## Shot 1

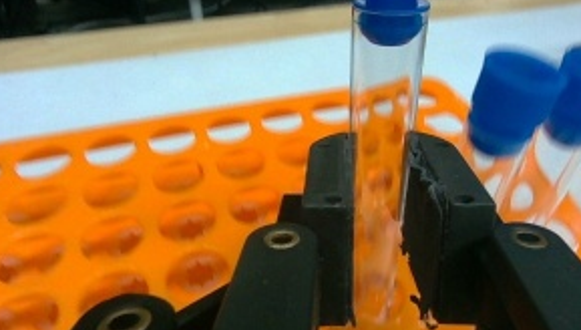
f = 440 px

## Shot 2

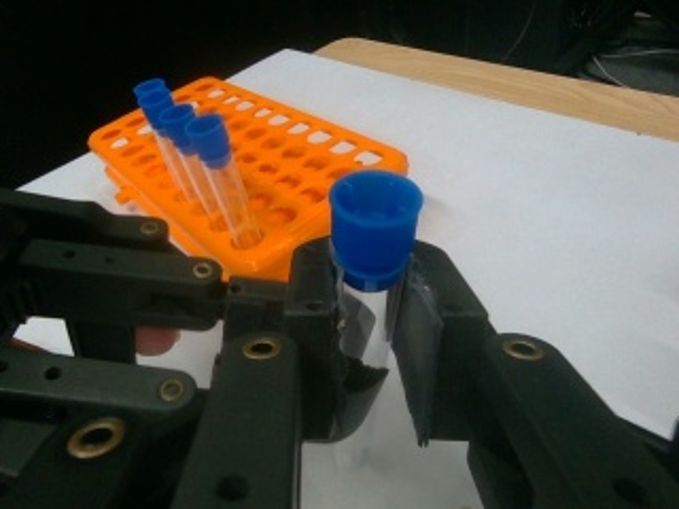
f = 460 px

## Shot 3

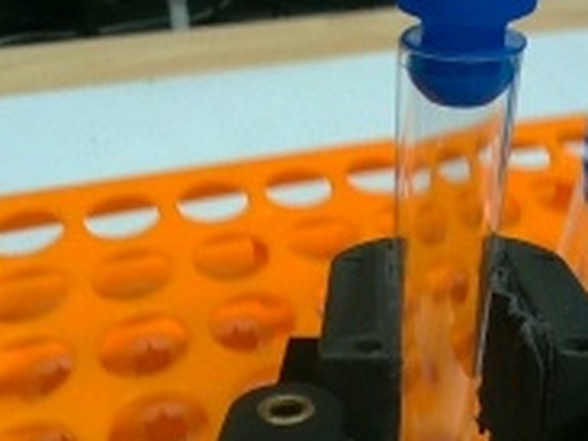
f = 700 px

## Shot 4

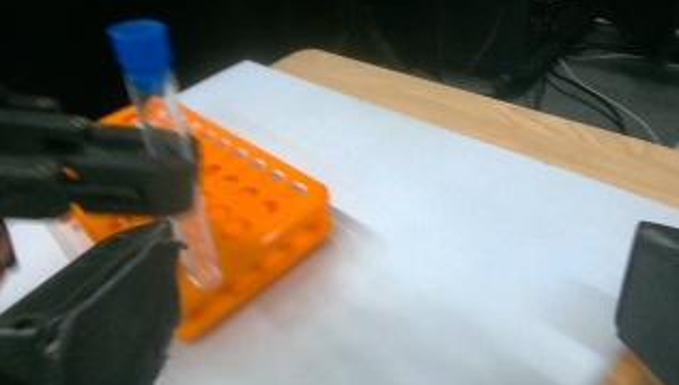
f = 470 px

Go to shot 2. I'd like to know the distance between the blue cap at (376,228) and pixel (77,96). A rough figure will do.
41 inches
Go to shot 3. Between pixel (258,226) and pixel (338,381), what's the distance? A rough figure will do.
4 inches
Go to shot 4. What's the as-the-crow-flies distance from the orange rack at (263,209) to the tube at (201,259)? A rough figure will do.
4 inches
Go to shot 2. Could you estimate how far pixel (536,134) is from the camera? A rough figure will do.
14 inches
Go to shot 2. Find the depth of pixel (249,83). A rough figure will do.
20 inches
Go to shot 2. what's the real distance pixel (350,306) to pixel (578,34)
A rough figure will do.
72 inches
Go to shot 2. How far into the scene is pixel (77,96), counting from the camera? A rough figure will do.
35 inches
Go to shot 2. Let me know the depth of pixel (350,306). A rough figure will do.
3 inches
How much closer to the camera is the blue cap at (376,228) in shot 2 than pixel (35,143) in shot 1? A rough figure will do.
4 inches
